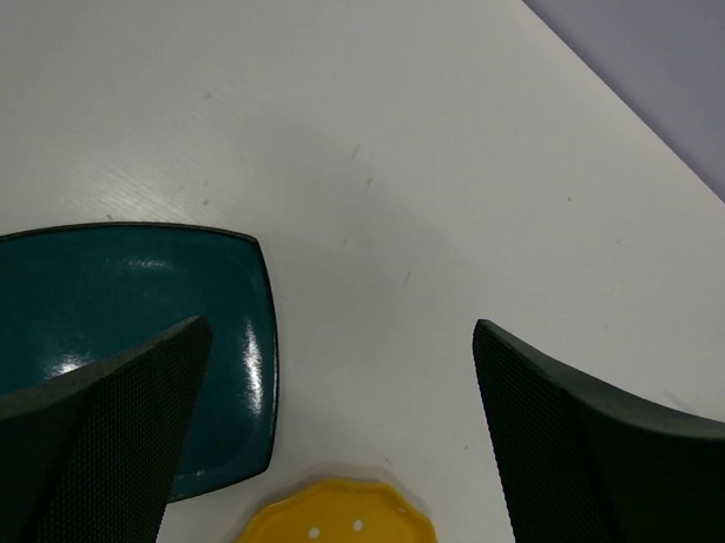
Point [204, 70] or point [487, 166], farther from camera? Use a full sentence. Measured from the camera, the farther of point [204, 70] and point [487, 166] is point [487, 166].
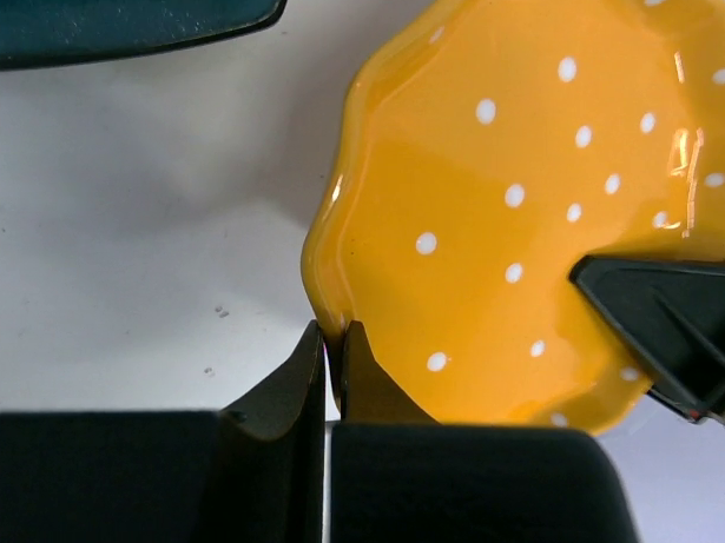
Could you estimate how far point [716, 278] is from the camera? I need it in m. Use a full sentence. From where the picture was taken, point [716, 278] is about 0.181 m away.
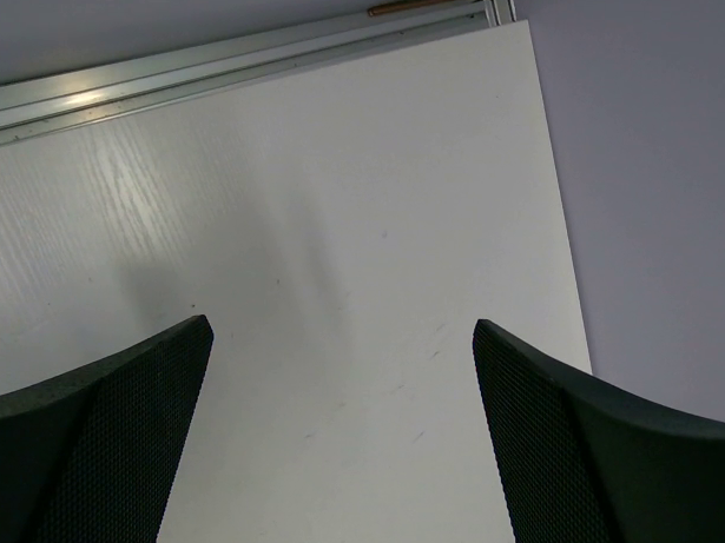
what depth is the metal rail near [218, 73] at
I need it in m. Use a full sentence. The z-distance from the camera to the metal rail near [218, 73] is 0.356 m.
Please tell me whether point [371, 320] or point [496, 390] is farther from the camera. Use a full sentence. Out of point [371, 320] and point [496, 390], the one further from the camera is point [371, 320].
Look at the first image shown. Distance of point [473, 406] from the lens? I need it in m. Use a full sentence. Along the camera's viewing axis, point [473, 406] is 0.415 m out.
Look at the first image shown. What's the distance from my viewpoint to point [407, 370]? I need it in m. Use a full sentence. The depth at point [407, 370] is 0.394 m.
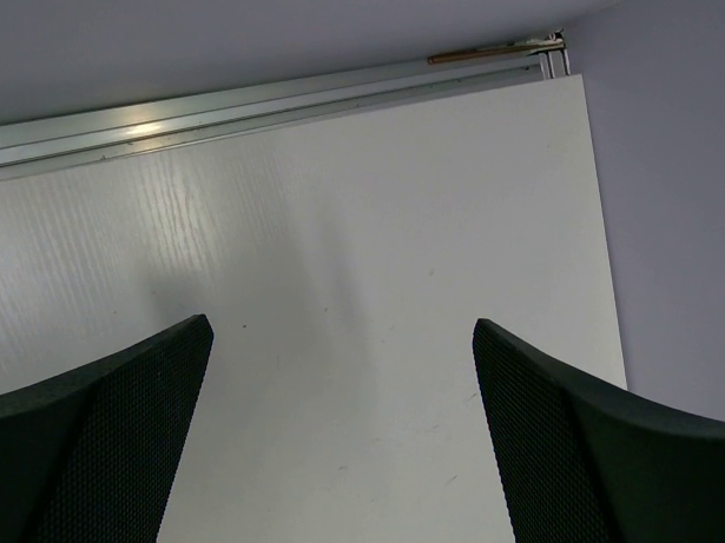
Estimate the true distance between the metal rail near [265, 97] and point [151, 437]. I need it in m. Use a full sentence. Going straight from the metal rail near [265, 97] to point [151, 437] covers 0.324 m.
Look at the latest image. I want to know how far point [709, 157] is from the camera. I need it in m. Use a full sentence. The depth at point [709, 157] is 0.471 m.
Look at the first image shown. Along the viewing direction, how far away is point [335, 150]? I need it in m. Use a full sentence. The depth of point [335, 150] is 0.382 m.
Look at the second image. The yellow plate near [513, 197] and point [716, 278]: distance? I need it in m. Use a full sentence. The distance from the yellow plate near [513, 197] to point [716, 278] is 0.092 m.
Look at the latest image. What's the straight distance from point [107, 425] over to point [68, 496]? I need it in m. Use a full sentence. Taking depth into account, point [107, 425] and point [68, 496] are 0.014 m apart.
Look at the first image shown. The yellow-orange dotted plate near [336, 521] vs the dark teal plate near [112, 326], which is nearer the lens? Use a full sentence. Weighing the yellow-orange dotted plate near [336, 521] against the dark teal plate near [112, 326] for camera distance, the nearer is the dark teal plate.
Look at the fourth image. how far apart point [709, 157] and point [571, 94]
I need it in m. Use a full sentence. Point [571, 94] lies at a distance from point [709, 157] of about 0.156 m.
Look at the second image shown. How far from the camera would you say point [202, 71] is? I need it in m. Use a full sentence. The camera sees point [202, 71] at a depth of 0.147 m.
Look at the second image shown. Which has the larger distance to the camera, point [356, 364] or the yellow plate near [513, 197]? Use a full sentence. Of the two, point [356, 364] and the yellow plate near [513, 197], the farther is the yellow plate near [513, 197].
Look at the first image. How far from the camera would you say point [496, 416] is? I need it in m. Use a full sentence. Point [496, 416] sits 0.123 m from the camera.
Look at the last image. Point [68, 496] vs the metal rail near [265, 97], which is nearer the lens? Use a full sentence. Comparing point [68, 496] with the metal rail near [265, 97], the nearer to the camera is point [68, 496].
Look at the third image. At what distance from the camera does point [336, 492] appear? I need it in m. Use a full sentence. Measured from the camera, point [336, 492] is 0.423 m away.
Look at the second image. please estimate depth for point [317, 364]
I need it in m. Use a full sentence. Along the camera's viewing axis, point [317, 364] is 0.103 m out.
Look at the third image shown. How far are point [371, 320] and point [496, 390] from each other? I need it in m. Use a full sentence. Measured in 3D, the distance from point [371, 320] to point [496, 390] is 0.310 m.
